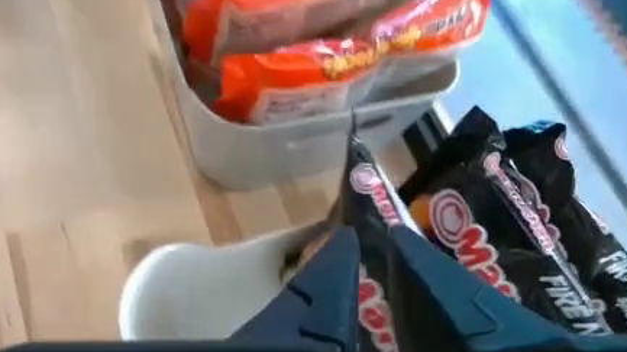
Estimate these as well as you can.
Checking: how far is the surface at 74,286 from the white bin at 194,287? No need to be exact. Tell me briefly.

Around 9 cm, point to point.

